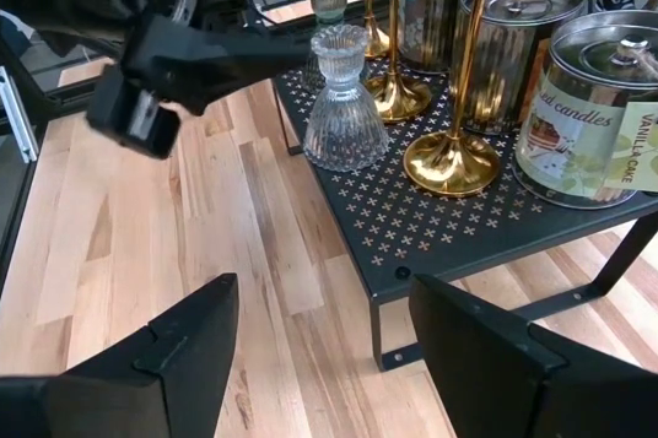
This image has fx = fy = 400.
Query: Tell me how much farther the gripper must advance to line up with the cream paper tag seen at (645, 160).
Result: Looks like 0.106 m.
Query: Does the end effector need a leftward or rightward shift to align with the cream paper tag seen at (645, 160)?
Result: The cream paper tag seen at (645, 160)? right.
